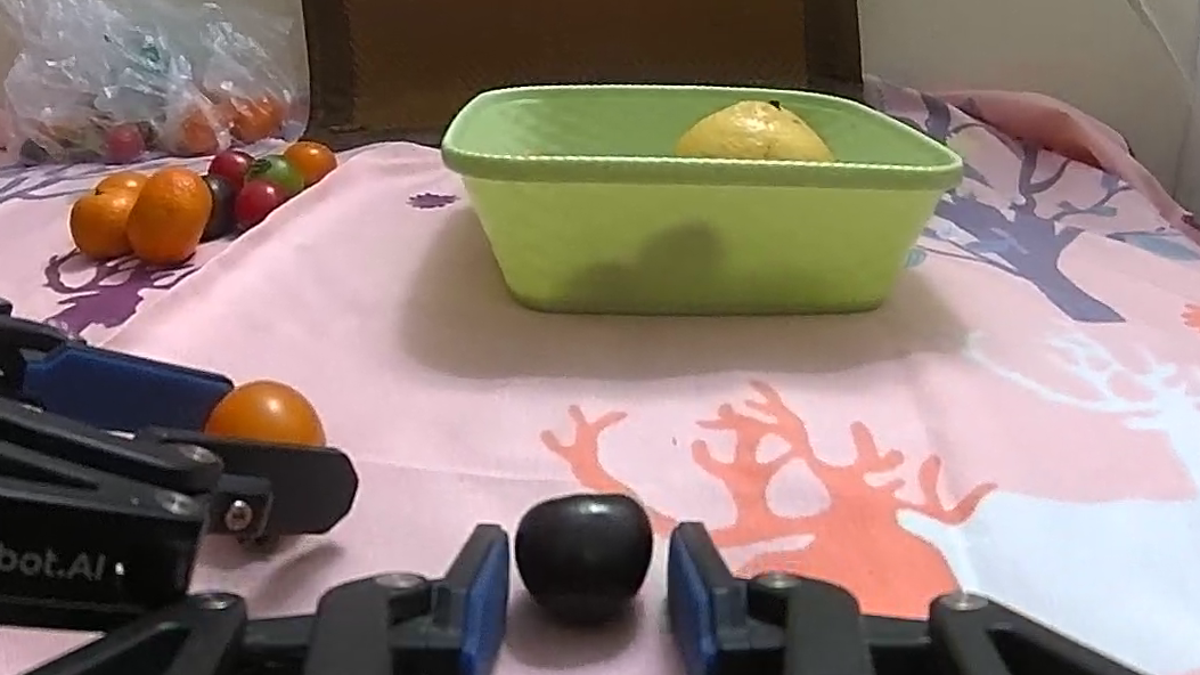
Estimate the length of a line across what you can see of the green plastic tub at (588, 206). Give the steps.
True span ≈ 14.5 cm
Edges: (471, 200), (937, 200)
Apparent span = 937 - 471 = 466 px
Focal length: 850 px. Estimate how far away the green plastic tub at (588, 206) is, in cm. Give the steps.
Distance = focal length * true span / apparent span = 850 * 14.5 / 466 = 26.4 cm
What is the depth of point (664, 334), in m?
0.260
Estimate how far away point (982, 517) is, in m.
0.172
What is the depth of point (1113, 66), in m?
0.489
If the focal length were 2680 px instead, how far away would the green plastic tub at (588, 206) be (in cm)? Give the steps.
Distance = focal length * true span / apparent span = 2680 * 14.5 / 466 = 83.4 cm
